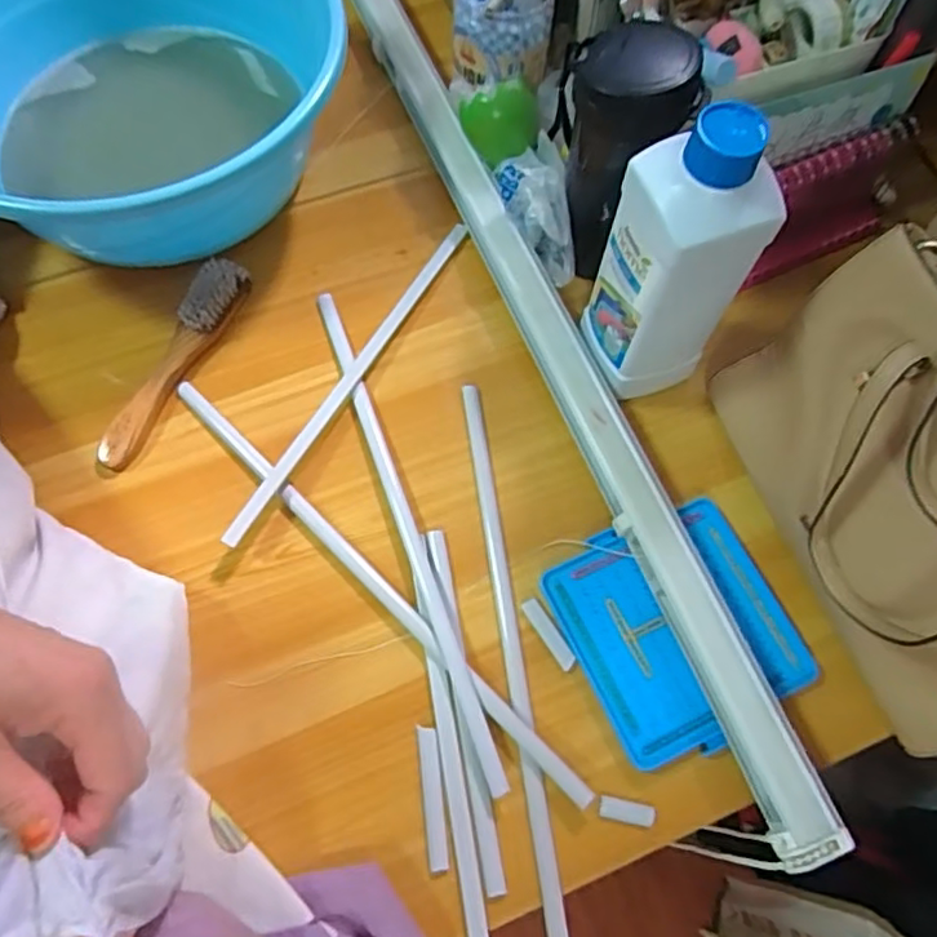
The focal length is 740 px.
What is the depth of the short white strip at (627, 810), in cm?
49.2
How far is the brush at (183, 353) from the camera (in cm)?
59.8
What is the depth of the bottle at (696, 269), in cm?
51.3
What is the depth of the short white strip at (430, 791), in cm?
49.0
